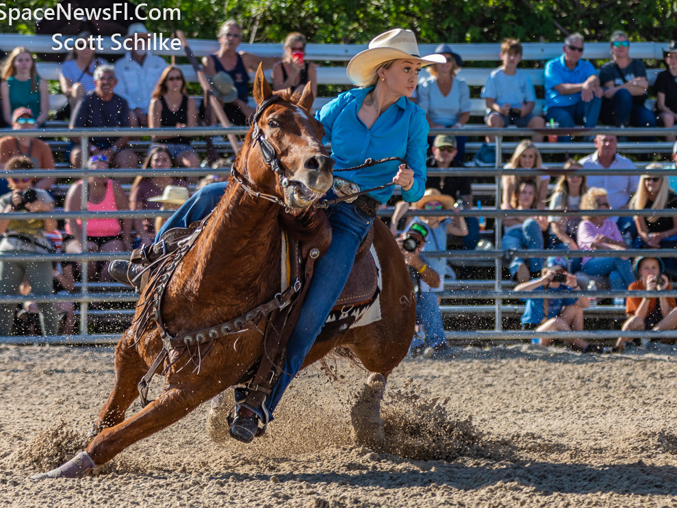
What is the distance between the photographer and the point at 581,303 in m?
14.6

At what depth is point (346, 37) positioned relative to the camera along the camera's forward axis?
24170mm

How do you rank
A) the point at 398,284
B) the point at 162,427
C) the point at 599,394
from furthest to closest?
the point at 599,394, the point at 398,284, the point at 162,427

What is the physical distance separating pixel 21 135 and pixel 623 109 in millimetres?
7417

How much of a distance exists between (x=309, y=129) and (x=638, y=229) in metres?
9.69

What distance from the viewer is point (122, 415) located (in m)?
7.91

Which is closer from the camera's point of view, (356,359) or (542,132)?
(356,359)

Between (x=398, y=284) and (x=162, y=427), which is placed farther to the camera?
(x=398, y=284)

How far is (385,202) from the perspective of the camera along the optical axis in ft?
28.0

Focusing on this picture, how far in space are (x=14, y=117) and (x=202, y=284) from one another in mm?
9415

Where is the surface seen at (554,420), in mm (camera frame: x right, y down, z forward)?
(1380, 1059, 10412)

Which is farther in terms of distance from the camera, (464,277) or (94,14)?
(94,14)

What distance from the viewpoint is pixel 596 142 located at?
16.2 metres

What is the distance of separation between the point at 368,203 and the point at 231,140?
6.28 m

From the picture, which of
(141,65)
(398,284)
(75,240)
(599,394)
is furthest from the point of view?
(141,65)

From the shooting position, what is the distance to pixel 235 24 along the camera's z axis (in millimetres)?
17376

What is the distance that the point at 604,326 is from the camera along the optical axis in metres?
16.0

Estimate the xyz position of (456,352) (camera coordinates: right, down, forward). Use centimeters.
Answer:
(102, 85, 1415)

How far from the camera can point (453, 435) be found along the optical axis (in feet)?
29.0

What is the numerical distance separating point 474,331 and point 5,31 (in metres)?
13.6

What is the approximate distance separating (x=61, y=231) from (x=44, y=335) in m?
1.98

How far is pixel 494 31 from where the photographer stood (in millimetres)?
25227

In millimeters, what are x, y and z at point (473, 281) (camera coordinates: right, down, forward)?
(1228, 252, 14865)
